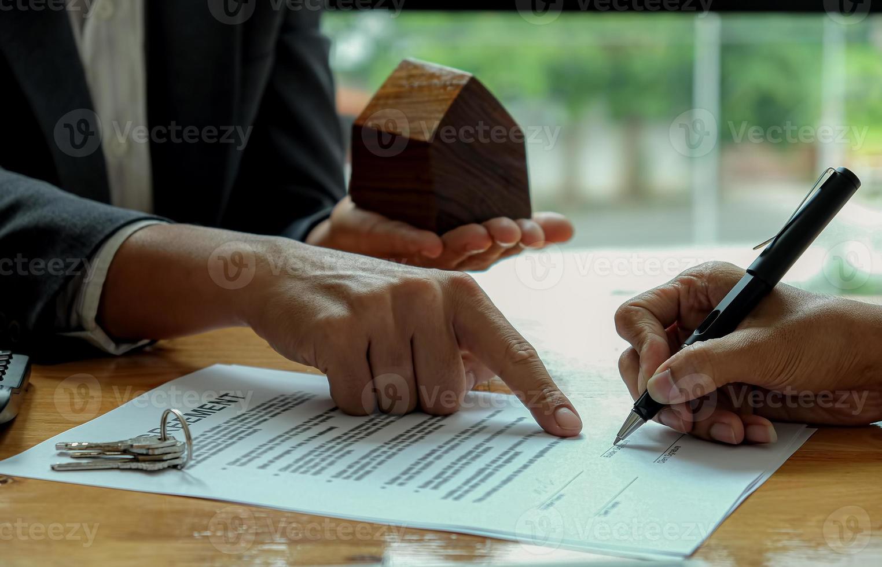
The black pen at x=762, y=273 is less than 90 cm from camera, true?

yes

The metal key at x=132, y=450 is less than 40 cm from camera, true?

no

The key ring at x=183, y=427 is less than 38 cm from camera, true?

no

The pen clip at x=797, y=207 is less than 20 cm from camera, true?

no

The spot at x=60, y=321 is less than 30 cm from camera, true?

no

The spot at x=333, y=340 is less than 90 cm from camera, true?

yes

